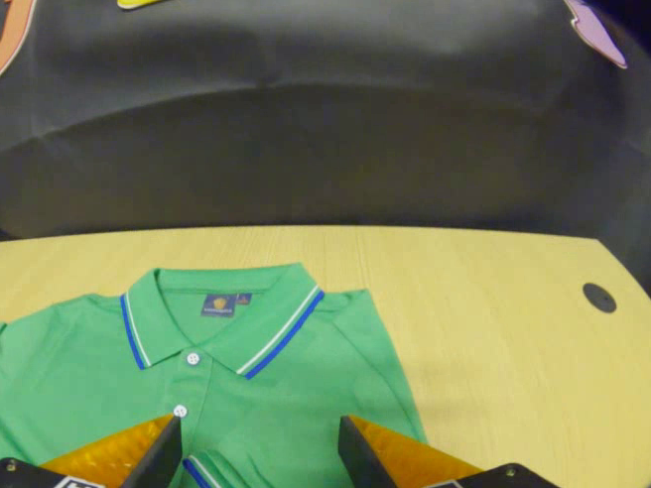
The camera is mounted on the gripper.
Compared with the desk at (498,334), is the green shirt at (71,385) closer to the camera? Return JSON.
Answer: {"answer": true}
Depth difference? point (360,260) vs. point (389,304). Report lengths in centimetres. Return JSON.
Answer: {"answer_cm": 5.0}
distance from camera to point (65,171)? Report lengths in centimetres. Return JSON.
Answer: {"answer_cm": 30.1}
